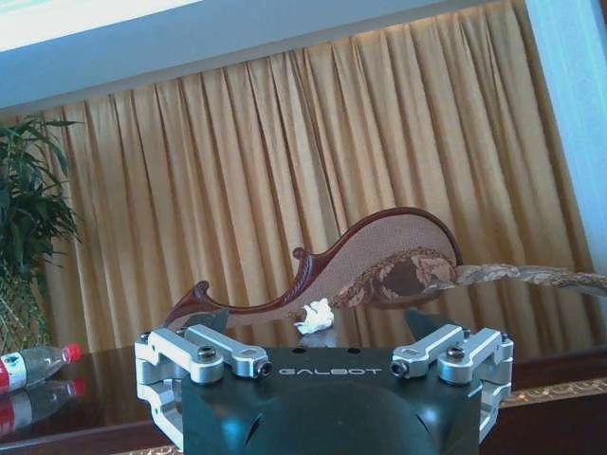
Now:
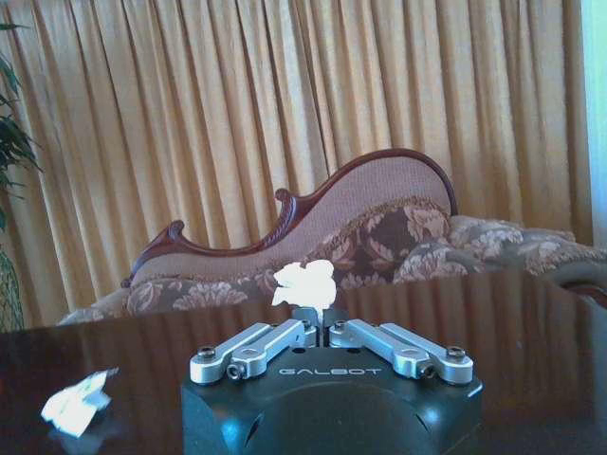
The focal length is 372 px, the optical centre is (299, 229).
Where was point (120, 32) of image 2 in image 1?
[155, 123]
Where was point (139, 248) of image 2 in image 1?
[163, 313]
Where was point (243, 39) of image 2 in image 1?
[259, 123]
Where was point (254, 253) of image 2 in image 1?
[274, 309]
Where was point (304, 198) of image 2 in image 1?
[320, 255]
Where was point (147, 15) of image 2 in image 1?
[178, 108]
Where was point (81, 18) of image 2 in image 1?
[122, 114]
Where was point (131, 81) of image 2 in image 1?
[162, 162]
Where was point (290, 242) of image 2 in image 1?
[308, 296]
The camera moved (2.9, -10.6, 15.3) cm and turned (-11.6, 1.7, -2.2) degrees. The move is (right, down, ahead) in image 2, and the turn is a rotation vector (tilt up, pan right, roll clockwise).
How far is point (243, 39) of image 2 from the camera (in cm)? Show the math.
Match in image 1: (259, 123)
Lens distortion: small
With the camera's turn undone = (259, 123) rotated by (11.6, -1.7, 2.2) degrees = (250, 33)
Parallax in x = 250 − 243 = 7 px, too small to triangulate
Estimated depth ≈ 223.4 cm
